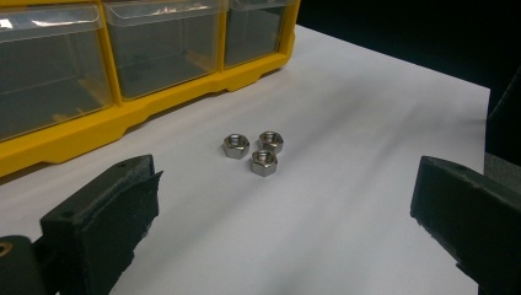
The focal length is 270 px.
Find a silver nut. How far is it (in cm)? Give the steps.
Position in the image: (236, 145)
Edges: (223, 146), (248, 146)
Apparent size = 248 - 223 = 25 px
True size ≈ 2.3 cm
Distance = focal length * true size / apparent size = 270 * 2.3 / 25 = 24.8 cm
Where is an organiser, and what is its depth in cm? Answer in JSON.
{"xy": [164, 32], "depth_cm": 23.1}
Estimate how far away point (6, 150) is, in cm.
17.5
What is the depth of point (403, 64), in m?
0.508
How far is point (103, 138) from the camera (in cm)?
22.1
